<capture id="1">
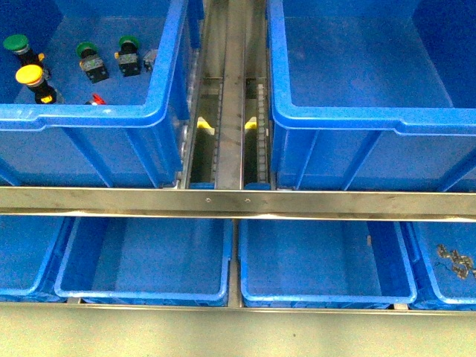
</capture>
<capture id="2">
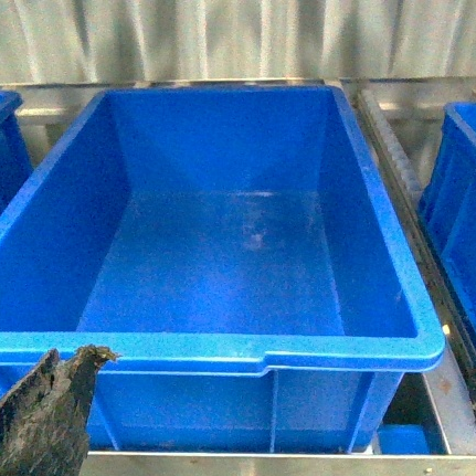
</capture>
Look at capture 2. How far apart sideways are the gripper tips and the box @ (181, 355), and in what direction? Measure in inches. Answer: left: 1.9 inches
